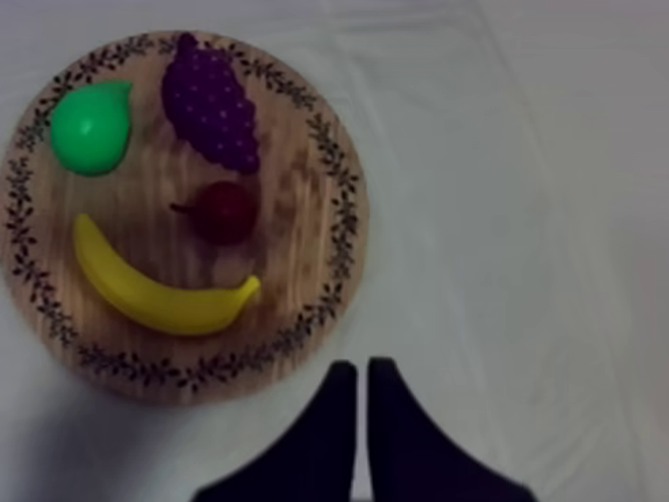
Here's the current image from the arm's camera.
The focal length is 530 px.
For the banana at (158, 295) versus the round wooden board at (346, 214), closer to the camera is the banana.
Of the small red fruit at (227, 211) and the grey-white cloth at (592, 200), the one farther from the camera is the grey-white cloth.
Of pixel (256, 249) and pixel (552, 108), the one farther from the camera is pixel (552, 108).
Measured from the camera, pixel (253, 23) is 18 in away.
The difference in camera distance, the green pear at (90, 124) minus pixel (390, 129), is -6 in.
